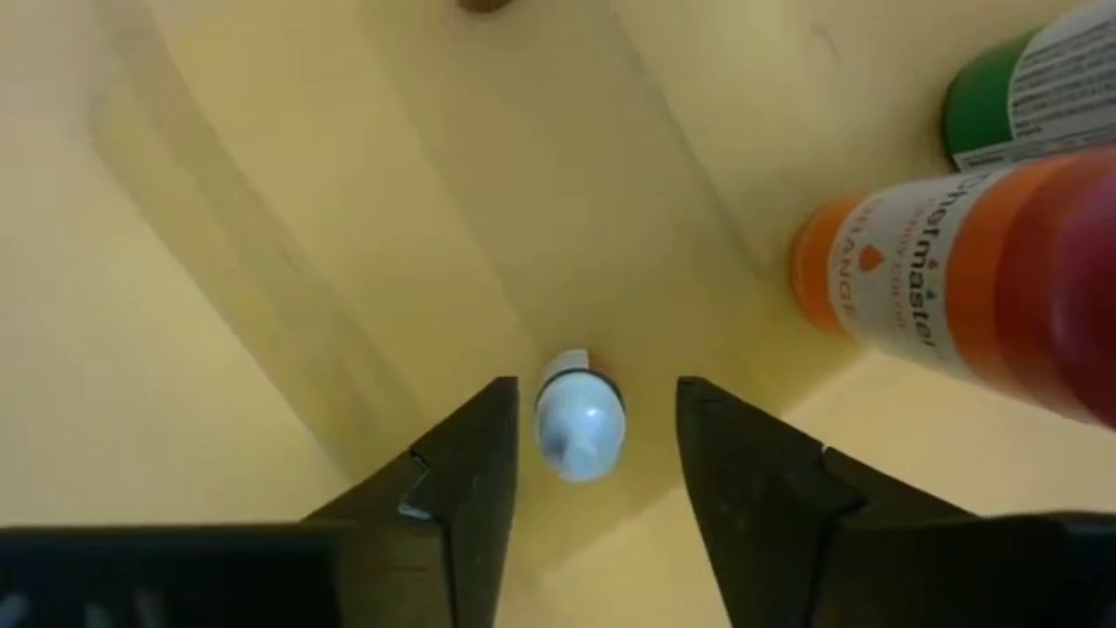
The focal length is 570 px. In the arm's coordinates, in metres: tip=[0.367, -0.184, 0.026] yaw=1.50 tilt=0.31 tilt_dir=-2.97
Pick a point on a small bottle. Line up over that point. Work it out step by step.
Small bottle: pixel (579, 414)
Where the gripper would land: (608, 406)
Offset right in the picture ≈ -0.005 m
Offset up in the picture ≈ 0.001 m
Picture right, in the arm's axes = (cos(yaw), sin(yaw)) = (cos(1.50), sin(1.50)) = (0.071, 0.997)
Picture up, in the arm's axes = (-sin(yaw), cos(yaw)) = (-0.997, 0.071)
Move = offset right × picture right + offset up × picture up = -0.005 × (0.071, 0.997) + 0.001 × (-0.997, 0.071) = (-0.001, -0.005) m
New position = tip + move = (0.367, -0.184) + (-0.001, -0.005) = (0.366, -0.189) m
Distance to move = √((-0.001)² + (-0.005)²) = 0.005 m
Lined up to begin with (within 0.02 m)? 0.005 < 0.02, so yes
